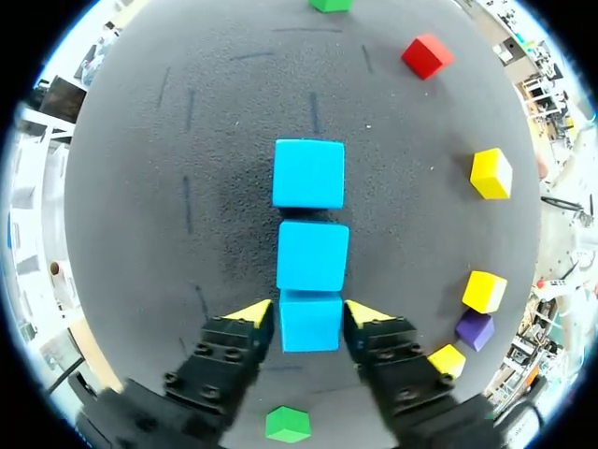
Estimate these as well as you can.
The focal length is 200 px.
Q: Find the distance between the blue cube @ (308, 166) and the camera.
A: The camera is 8.1 centimeters from the blue cube @ (308, 166).
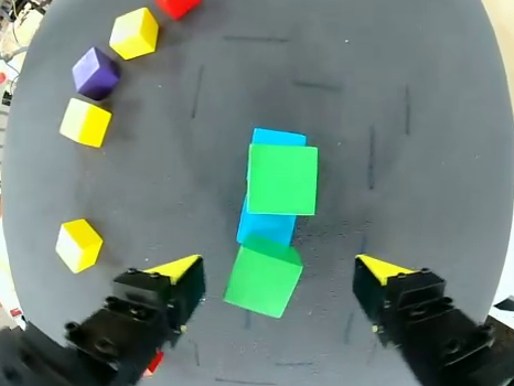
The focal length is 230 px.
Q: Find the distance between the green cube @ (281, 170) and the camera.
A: The camera is 9.9 centimeters from the green cube @ (281, 170).
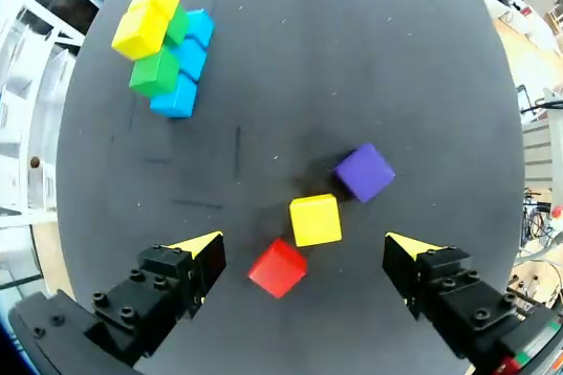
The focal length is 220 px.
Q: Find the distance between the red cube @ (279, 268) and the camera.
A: The camera is 13.9 centimeters from the red cube @ (279, 268).
